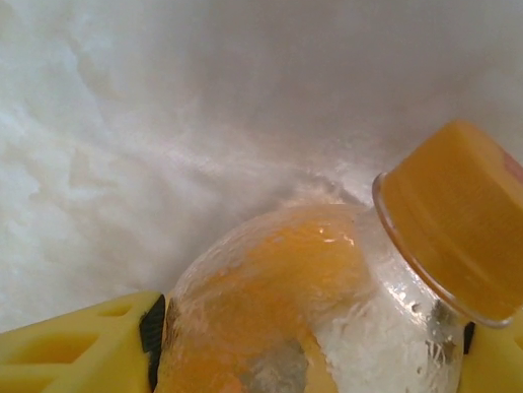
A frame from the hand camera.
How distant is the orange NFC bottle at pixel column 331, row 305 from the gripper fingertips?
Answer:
Estimated at 28 mm.
